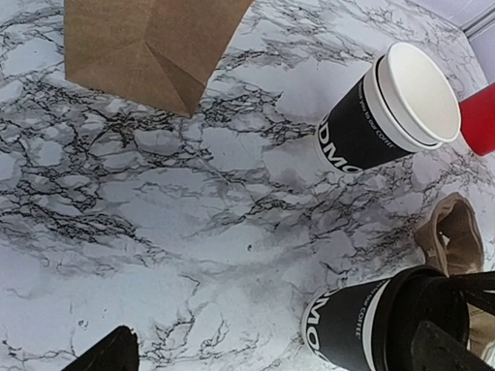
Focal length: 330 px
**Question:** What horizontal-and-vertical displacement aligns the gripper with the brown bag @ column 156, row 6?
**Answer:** left 7.2 cm and up 11.0 cm

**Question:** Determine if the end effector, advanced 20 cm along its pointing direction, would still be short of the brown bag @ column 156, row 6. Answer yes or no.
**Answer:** no

